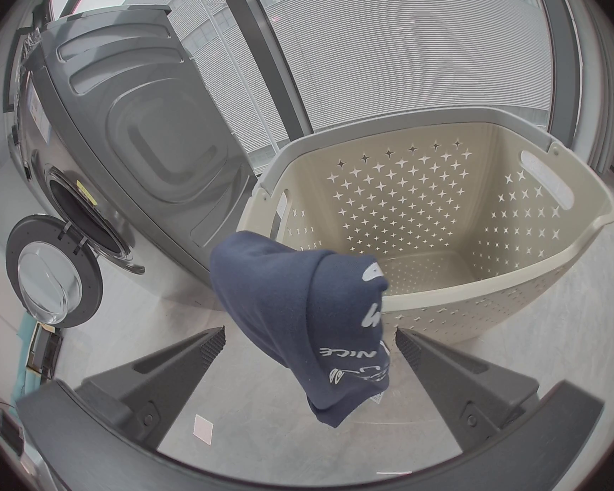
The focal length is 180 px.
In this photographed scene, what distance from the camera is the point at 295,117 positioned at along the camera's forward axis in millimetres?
626

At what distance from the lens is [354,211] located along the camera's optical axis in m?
0.356

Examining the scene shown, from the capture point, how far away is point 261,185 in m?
0.208

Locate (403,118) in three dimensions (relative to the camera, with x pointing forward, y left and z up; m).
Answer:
(0.216, -0.143, 0.184)

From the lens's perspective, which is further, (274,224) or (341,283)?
(274,224)

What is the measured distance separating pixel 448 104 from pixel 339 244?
0.867m

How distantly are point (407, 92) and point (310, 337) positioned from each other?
3.182ft

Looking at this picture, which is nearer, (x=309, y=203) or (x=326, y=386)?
(x=326, y=386)

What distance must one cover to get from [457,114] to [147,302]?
4.123 ft

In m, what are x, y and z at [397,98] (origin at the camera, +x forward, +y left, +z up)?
(0.618, -0.404, 0.643)

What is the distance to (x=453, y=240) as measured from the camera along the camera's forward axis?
364 mm

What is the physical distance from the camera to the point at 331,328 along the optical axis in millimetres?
80

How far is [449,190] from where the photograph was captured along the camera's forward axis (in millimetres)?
284

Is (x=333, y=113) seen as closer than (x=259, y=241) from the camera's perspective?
No

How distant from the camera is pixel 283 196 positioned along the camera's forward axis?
0.879 feet

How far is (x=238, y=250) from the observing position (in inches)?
4.86

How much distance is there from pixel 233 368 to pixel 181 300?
0.320 m

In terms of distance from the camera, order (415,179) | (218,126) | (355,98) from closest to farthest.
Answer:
(415,179) → (218,126) → (355,98)

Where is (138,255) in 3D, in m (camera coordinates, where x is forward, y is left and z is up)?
(0.321, 0.375, -0.027)

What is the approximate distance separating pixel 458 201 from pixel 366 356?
0.364 m

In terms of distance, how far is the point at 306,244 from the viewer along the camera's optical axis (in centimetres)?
30.2

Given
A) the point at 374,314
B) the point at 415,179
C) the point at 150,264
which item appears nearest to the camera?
the point at 374,314

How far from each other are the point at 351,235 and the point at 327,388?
32.7 centimetres
